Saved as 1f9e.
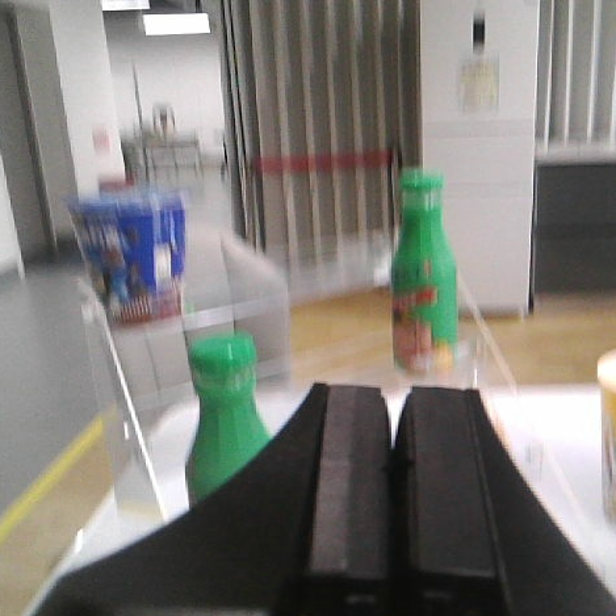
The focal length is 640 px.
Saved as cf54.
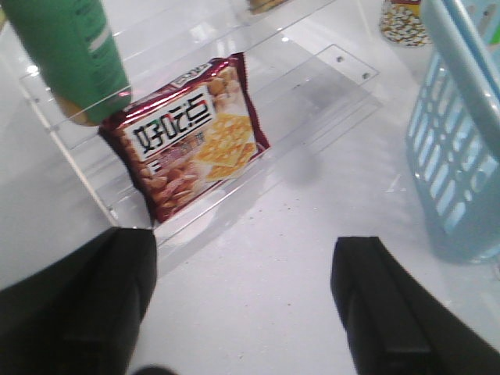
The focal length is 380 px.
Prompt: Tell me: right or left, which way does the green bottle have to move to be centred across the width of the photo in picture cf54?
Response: right

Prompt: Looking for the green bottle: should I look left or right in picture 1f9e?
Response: right

